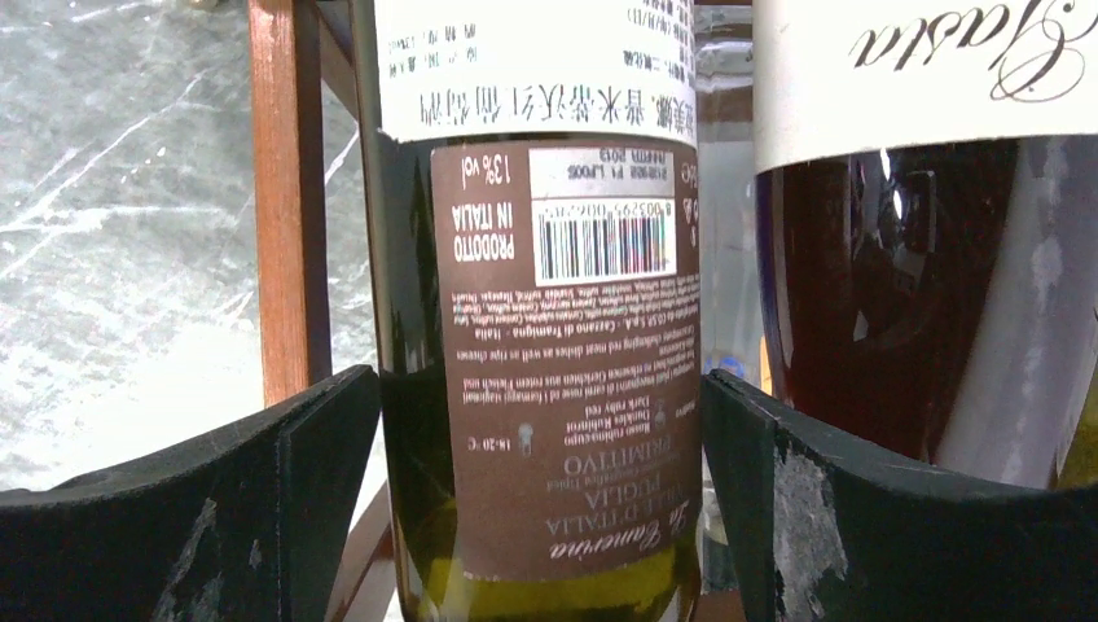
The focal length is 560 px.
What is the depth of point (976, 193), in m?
0.108
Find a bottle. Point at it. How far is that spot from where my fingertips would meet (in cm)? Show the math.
Where the fingertips would meet: at (537, 379), depth ≈ 14.9 cm
Bottle: at (527, 123), depth ≈ 9.4 cm
Forward = object depth - fingertip depth = 9.4 - 14.9 = -5.5 cm
Right of the fingertips ≈ 0.0 cm
Down from the fingertips ≈ -5.0 cm
Distance = √(forward² + right² + down²) = √((-5.5)² + 0.0² + (-5.0)²) = 7.4 cm
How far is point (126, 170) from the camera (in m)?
0.373
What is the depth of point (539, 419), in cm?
9.9
